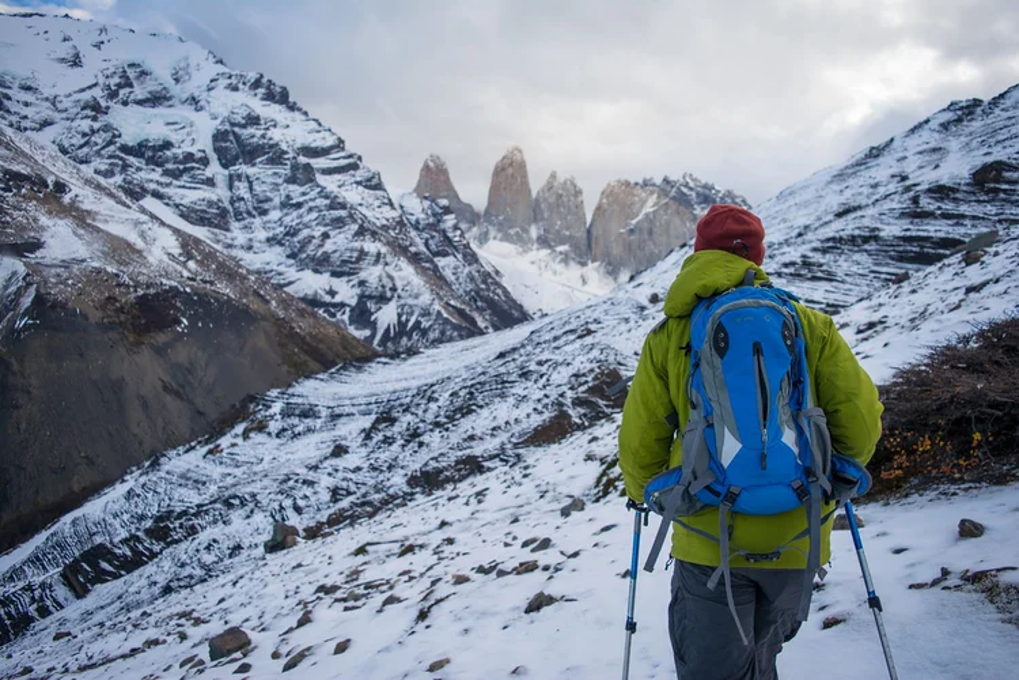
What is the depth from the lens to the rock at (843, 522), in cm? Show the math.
Edges: (833, 522), (864, 521)
True size parallel to the image plane ≈ 28.1 cm
Apparent size = √((864 − 833)² + (522 − 521)²) = 31 px
Focal length ≈ 570 px
Distance from the camera = focal length × true size ÷ apparent size = 570 × 28.1 ÷ 31 = 516.7 cm
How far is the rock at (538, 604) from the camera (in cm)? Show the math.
Edges: (523, 612), (554, 596)
True size parallel to the image plane ≈ 35.6 cm
Apparent size = √((554 − 523)² + (612 − 596)²) = 35 px
Distance from the camera = focal length × true size ÷ apparent size = 570 × 35.6 ÷ 35 = 579.8 cm
